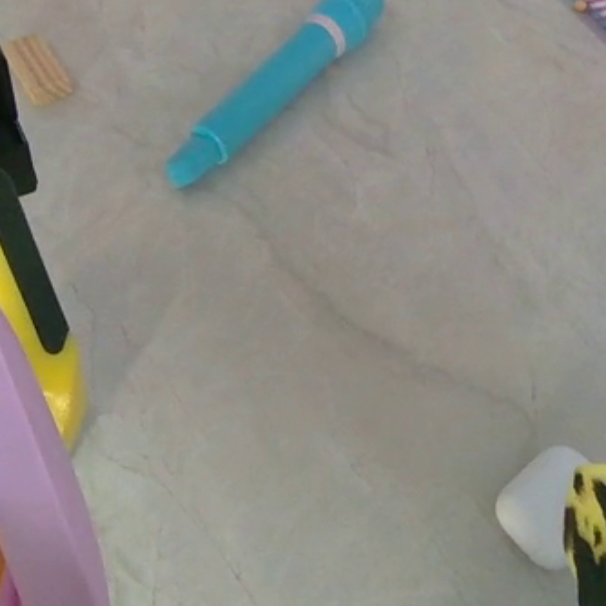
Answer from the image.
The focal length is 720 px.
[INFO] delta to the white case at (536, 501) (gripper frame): 12.8 centimetres to the right, then 20.2 centimetres down, then 19.1 centimetres forward
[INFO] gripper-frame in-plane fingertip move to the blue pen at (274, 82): 0.4 centimetres to the left, then 5.2 centimetres down
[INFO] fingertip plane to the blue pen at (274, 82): 43.1 centimetres
